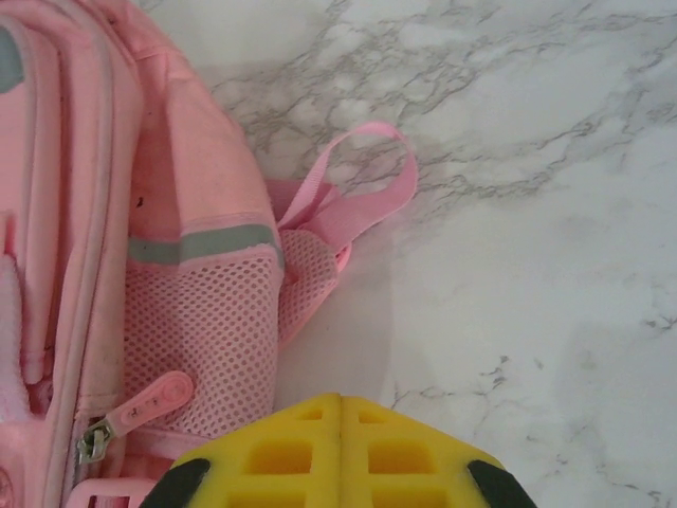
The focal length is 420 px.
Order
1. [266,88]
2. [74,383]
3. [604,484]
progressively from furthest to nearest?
[266,88]
[604,484]
[74,383]

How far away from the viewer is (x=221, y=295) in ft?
0.544

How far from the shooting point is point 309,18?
28.9 centimetres

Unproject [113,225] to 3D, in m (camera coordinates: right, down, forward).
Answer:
(-0.088, -0.012, 0.163)

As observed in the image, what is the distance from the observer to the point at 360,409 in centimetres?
8.3

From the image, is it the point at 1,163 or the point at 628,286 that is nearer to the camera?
the point at 1,163

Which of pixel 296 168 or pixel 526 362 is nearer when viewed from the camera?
pixel 526 362

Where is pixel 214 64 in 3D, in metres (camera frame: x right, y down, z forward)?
(-0.089, -0.139, 0.298)

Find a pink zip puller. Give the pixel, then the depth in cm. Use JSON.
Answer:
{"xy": [148, 402], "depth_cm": 14.9}

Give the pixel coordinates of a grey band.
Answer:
(201, 246)

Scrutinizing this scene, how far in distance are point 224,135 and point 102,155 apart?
4.9cm

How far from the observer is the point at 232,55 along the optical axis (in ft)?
0.971

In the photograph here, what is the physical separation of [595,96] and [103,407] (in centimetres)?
27.7

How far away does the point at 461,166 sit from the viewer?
0.759 feet

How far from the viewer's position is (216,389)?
15.8cm

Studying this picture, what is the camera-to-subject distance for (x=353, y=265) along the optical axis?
230mm

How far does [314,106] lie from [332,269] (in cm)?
11.9

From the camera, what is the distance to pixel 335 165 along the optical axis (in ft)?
0.825

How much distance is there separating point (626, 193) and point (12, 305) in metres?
0.274
